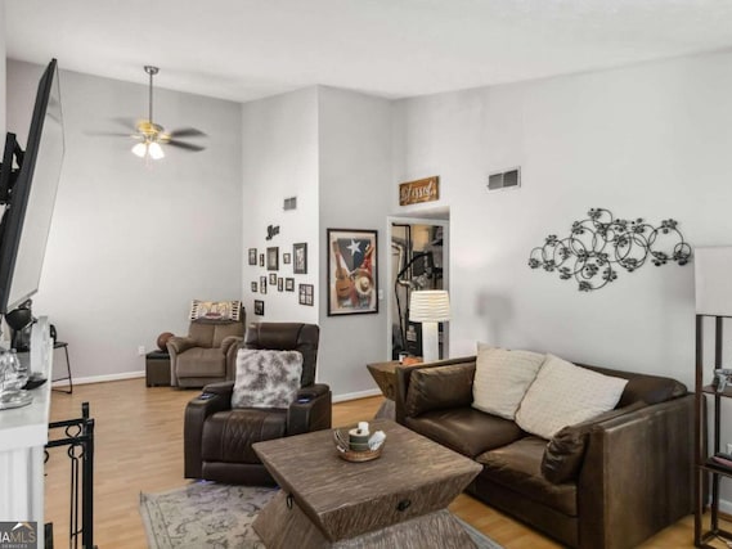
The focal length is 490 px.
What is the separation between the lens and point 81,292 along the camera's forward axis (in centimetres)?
591

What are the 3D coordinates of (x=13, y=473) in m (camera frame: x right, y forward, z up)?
(-0.81, 1.12, -0.46)

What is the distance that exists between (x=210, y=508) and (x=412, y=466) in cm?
138

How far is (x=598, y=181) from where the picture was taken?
11.6 feet

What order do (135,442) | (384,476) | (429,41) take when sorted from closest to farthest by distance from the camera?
1. (384,476)
2. (429,41)
3. (135,442)

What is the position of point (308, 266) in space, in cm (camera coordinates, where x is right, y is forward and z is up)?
(-64, 536, 9)

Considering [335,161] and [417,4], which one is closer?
[417,4]

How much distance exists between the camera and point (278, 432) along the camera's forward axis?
3.14 m

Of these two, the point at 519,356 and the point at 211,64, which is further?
the point at 211,64

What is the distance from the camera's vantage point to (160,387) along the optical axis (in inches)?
229

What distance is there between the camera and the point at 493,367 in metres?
3.59

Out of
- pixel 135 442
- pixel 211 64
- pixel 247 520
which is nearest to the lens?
pixel 247 520

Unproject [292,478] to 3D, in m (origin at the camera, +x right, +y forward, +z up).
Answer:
(-0.34, 2.25, -0.95)

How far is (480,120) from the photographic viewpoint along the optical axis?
4483 millimetres

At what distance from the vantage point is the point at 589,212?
3.59m

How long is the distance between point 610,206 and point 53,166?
3.36 m

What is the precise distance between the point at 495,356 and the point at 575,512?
4.36 ft

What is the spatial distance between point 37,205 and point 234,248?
5398 mm

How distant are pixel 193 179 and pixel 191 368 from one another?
102 inches

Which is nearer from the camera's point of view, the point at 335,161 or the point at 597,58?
the point at 597,58

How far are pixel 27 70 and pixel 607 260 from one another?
6.28m

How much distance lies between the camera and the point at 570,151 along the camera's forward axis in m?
3.72

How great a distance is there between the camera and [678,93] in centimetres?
311
